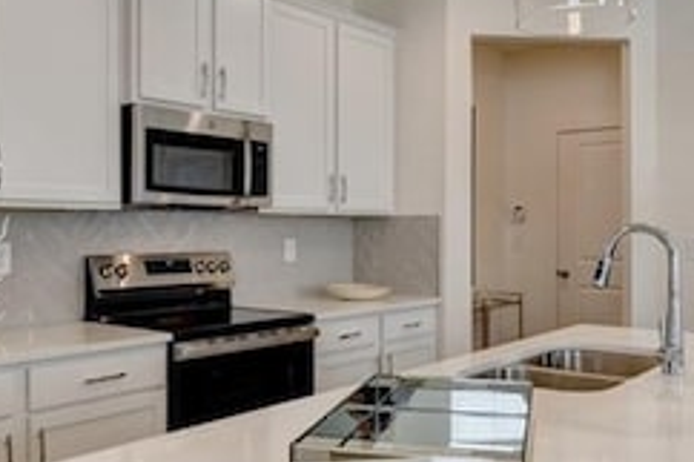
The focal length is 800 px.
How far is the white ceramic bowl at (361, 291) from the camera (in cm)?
415.2
